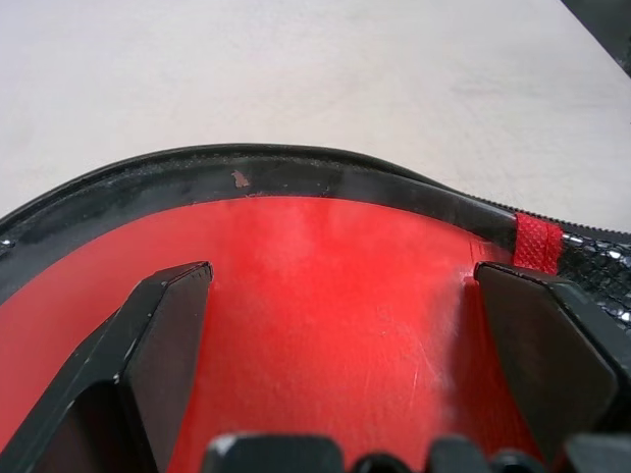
Q1. 20 cm — is the point at (x=405, y=403) closer than that to the camera?
A1. Yes

Q2. Has the point at (x=334, y=420) got more than 4 cm of space between it and the camera?
A2. Yes

Q3. What distance is the point at (x=151, y=455) from the camera at in centimetres?
A3. Around 6.3 cm

Q4. how far away is the point at (x=258, y=240) from the camera in this shot
Use centimetres.
A4. Around 12.0 cm

Q5. Report the depth value at the point at (x=271, y=265). Use centimetres.
A5. Around 11.4 cm

Q6. I'm checking: the point at (x=224, y=159) further than 30 cm from the camera?
A6. No

Q7. Checking: how far is the point at (x=401, y=332) from my camera right now in centimetres?
A7. Around 10.0 cm

Q8. What is the distance between the point at (x=258, y=240) and the point at (x=334, y=420), measured point to point in centimetres?
A8. Around 5.5 cm

